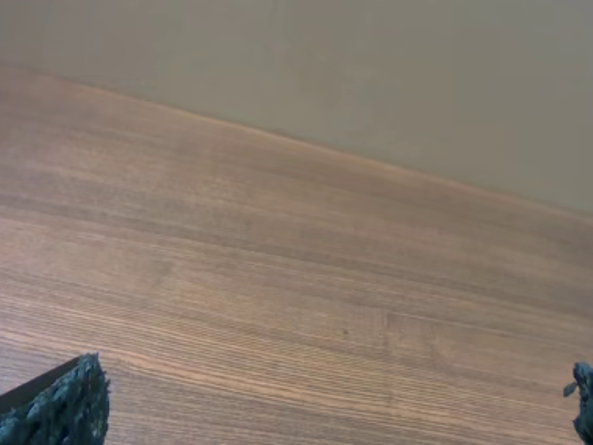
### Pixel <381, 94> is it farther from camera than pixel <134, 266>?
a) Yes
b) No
a

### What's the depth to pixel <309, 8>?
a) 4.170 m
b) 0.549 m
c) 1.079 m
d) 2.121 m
b

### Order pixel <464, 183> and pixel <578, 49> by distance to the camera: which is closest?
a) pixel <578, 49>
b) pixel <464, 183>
a

